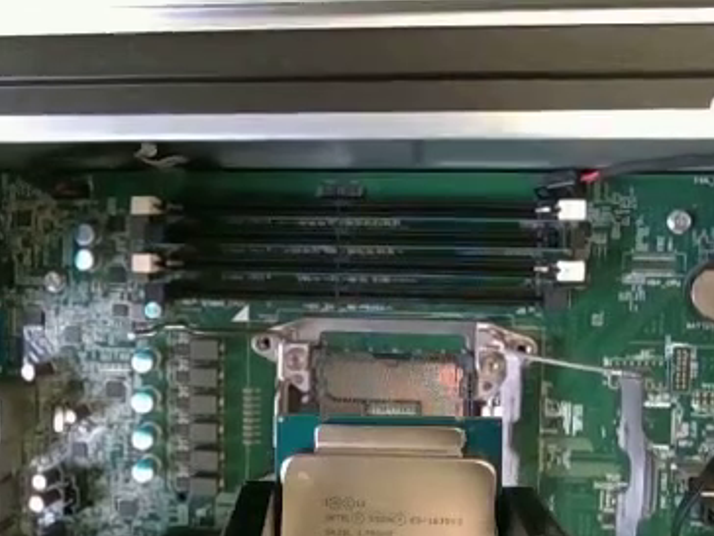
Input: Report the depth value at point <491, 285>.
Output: About 27.7 centimetres.
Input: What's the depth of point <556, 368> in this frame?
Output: About 27.8 centimetres.
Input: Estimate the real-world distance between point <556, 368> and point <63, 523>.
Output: About 19.7 centimetres.
